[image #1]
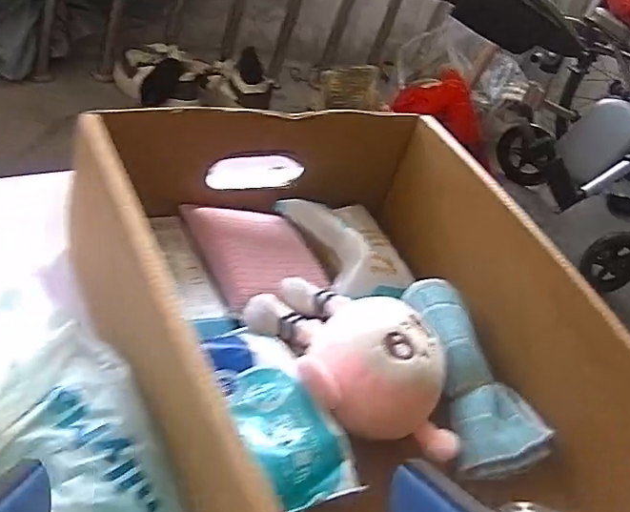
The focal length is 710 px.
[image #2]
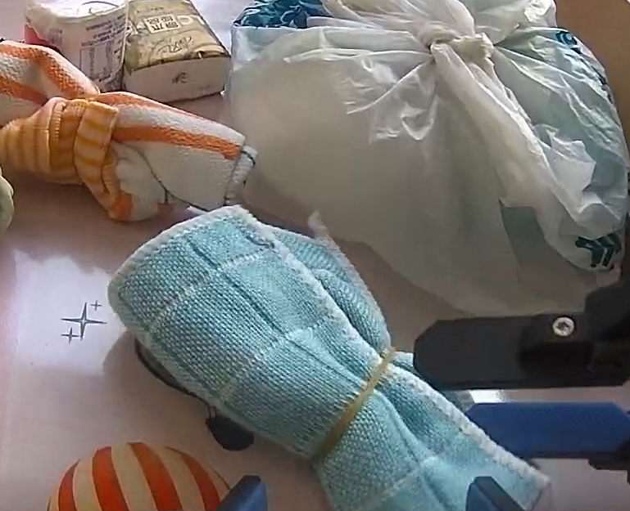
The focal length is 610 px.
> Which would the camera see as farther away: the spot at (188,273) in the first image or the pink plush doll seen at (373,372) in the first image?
I think the spot at (188,273) in the first image.
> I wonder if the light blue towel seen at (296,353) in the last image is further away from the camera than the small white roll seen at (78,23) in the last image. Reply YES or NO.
NO
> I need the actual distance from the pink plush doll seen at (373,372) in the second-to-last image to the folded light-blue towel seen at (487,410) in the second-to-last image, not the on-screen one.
They're about 10.3 cm apart.
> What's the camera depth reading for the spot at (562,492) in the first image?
Maybe 45.9 cm.
